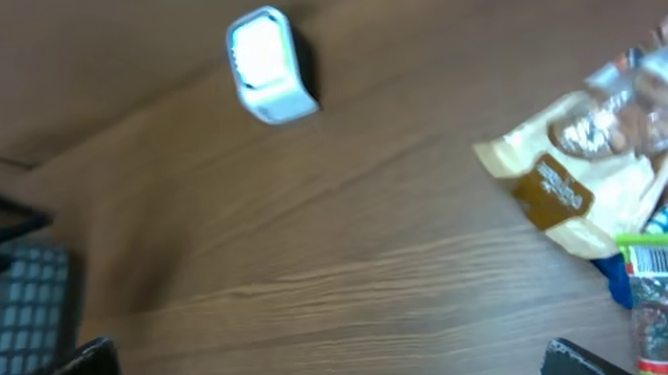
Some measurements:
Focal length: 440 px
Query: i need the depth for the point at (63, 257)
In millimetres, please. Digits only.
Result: 735
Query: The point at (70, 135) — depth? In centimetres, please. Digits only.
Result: 91.0
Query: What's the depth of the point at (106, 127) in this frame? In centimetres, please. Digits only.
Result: 86.4
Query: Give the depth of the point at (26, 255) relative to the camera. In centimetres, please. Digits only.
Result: 67.8
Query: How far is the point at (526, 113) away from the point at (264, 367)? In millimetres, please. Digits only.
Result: 420
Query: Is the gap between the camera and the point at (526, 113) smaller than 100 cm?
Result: Yes
